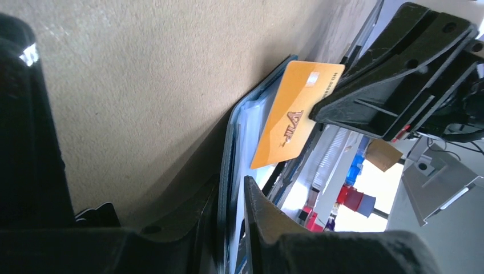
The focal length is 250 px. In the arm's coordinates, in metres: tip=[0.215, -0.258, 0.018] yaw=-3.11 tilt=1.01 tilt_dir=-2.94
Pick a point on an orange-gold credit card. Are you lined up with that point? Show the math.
Orange-gold credit card: pixel (310, 77)
Spot straight below the gripper: (213, 169)
Error right in the picture ≈ 0.066 m
Error up in the picture ≈ 0.044 m
Picture right, in the arm's axes = (cos(yaw), sin(yaw)) = (cos(-3.11), sin(-3.11)) = (-1.000, -0.032)
Picture up, in the arm's axes = (-sin(yaw), cos(yaw)) = (0.032, -1.000)
Move = error right × picture right + error up × picture up = 0.066 × (-1.000, -0.032) + 0.044 × (0.032, -1.000) = (-0.065, -0.046) m
Target = tip + move = (0.215, -0.258) + (-0.065, -0.046) = (0.150, -0.304) m
Length of the move = √((-0.065)² + (-0.046)²) = 0.080 m
Lined up (within 0.02 m)? 0.080 ≥ 0.02, so no
